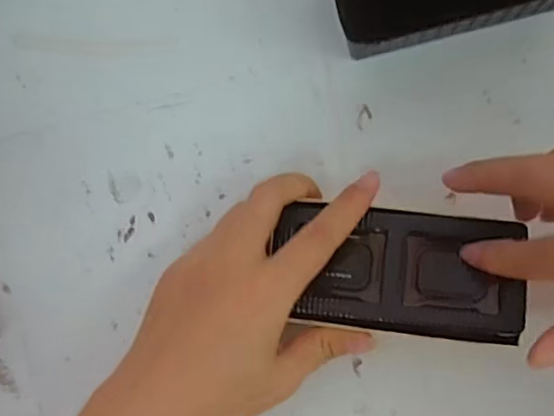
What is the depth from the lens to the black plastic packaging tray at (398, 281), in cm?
24.7
